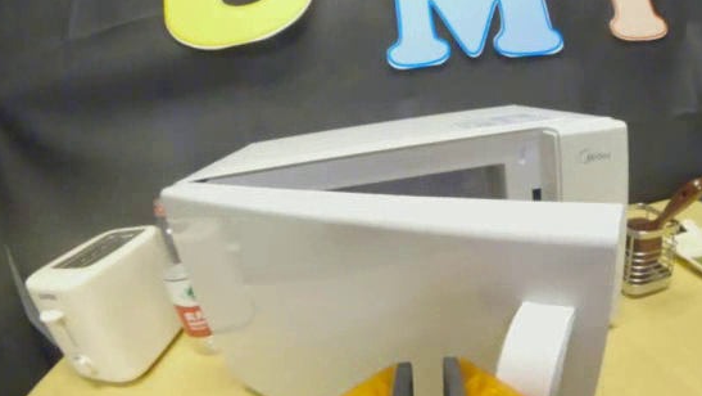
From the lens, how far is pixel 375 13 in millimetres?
713

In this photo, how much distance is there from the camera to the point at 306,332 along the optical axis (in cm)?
25.2

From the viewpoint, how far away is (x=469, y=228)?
5.91 inches

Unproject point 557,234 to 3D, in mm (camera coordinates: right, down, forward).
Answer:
(71, 15, 129)

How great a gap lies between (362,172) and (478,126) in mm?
137

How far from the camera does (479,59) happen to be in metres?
0.726

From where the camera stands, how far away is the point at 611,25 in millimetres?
691

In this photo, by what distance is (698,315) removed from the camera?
36.0cm

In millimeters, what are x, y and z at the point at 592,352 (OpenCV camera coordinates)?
(91, 71, 130)

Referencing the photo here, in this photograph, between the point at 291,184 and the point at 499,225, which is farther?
the point at 291,184

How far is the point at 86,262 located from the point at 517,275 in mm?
554

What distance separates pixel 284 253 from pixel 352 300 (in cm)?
5.3

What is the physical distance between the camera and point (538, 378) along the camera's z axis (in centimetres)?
12.1

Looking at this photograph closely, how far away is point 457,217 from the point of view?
15.7cm

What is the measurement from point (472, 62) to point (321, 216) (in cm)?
65.8

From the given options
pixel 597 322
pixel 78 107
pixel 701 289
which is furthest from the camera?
pixel 78 107

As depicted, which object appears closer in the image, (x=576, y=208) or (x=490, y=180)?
(x=576, y=208)
